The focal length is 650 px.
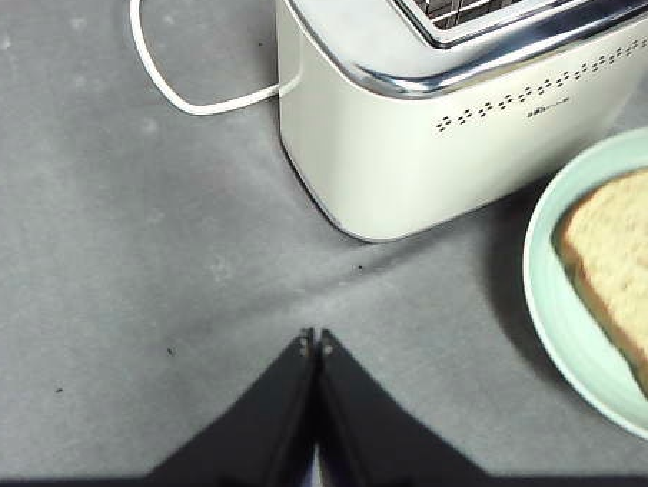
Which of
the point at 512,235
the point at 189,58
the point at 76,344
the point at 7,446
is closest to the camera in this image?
the point at 7,446

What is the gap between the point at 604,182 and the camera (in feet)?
1.561

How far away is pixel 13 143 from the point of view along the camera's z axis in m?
0.529

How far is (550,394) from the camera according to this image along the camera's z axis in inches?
17.15

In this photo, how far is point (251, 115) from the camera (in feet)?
1.809

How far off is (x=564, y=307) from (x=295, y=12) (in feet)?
0.886

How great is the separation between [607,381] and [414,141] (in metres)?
0.210

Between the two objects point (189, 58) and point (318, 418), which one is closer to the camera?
point (318, 418)

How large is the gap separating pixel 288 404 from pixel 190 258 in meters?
0.395

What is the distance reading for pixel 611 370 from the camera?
43.5 centimetres

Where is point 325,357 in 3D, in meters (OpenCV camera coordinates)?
(0.000, 0.020, 0.116)

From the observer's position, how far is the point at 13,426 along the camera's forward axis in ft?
1.375

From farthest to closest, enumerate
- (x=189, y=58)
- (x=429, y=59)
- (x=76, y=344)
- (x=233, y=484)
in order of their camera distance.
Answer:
(x=189, y=58)
(x=76, y=344)
(x=429, y=59)
(x=233, y=484)

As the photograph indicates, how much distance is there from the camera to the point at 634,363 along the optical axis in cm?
43.0

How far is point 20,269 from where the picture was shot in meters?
0.473

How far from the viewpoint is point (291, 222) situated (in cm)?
49.9

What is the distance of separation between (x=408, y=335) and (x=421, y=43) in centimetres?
20.4

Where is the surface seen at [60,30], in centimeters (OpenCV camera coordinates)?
(-24.4, -19.7, 59.4)

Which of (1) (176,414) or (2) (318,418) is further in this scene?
(1) (176,414)

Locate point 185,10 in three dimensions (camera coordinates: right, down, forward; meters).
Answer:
(-0.132, -0.222, 0.612)

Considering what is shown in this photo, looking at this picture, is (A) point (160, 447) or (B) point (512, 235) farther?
(B) point (512, 235)

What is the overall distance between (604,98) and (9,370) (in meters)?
0.436

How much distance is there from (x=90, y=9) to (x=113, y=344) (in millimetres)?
342
